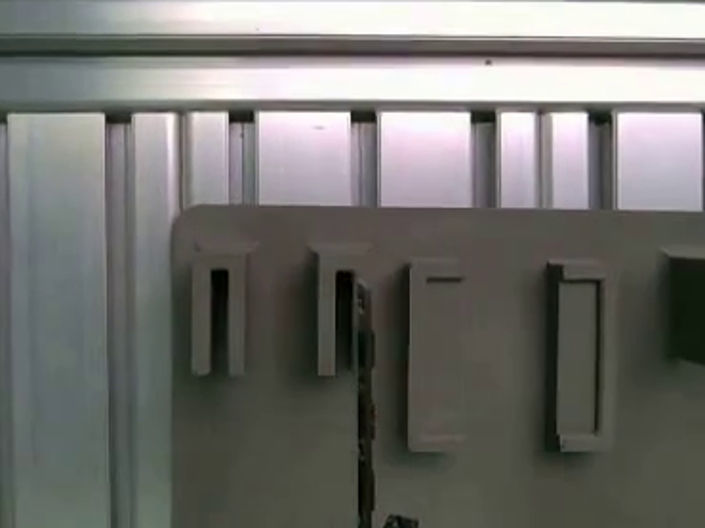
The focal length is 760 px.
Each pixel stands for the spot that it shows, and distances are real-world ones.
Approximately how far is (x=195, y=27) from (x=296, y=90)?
3.8cm

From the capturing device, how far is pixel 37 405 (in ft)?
0.78

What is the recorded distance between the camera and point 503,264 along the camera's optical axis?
24.5cm

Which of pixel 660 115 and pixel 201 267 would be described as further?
pixel 660 115

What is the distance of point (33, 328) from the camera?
23.7 cm

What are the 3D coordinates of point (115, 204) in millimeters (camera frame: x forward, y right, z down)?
(240, -76, -19)

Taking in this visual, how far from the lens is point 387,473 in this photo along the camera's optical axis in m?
0.24

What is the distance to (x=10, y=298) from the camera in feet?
0.78

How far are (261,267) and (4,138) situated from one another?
93mm

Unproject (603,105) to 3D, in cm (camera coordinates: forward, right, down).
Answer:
(25.4, 8.3, -5.3)

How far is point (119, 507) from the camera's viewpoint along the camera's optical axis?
0.792 ft

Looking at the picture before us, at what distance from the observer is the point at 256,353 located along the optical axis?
0.24 meters

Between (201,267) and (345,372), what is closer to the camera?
(201,267)

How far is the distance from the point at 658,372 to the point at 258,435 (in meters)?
0.13

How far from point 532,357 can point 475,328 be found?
0.069 feet

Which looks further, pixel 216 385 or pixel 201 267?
pixel 216 385

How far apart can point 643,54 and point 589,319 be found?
9.2 centimetres

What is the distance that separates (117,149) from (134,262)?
3.7 cm

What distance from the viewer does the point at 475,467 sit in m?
0.25

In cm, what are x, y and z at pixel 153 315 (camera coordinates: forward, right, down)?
(24.0, -6.4, 1.6)

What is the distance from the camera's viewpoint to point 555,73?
25.1cm
